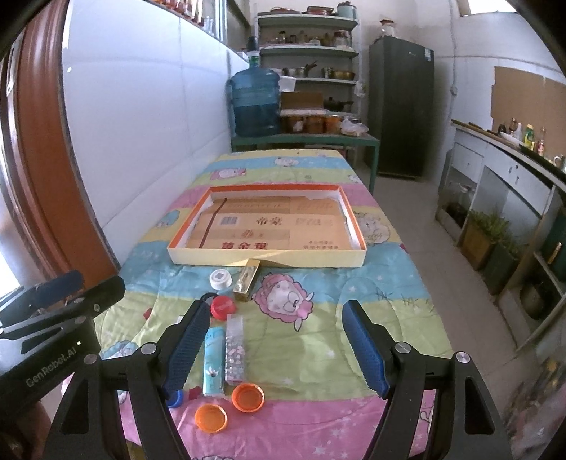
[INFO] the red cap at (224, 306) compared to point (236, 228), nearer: the red cap at (224, 306)
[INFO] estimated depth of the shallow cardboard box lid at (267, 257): 0.305 metres
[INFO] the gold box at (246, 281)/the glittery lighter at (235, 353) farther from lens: the gold box
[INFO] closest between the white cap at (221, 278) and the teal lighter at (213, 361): the teal lighter
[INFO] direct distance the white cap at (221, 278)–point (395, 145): 2.178 metres
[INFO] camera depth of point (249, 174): 0.641 metres
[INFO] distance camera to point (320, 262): 0.308 metres
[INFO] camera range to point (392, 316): 0.237 metres
